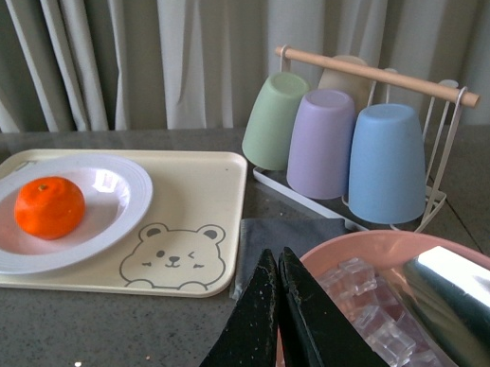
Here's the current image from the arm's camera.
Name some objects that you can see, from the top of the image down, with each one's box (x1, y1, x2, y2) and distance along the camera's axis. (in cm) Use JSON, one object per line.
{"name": "green cup", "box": [243, 72, 310, 170], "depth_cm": 45.7}
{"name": "purple cup", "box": [287, 89, 355, 200], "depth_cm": 40.5}
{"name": "blue cup", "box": [348, 103, 426, 224], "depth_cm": 36.3}
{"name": "orange fruit", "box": [14, 176, 85, 239], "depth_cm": 41.7}
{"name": "gray cloth", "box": [229, 218, 350, 300], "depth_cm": 42.6}
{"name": "clear ice cube", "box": [338, 257, 377, 295], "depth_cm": 29.8}

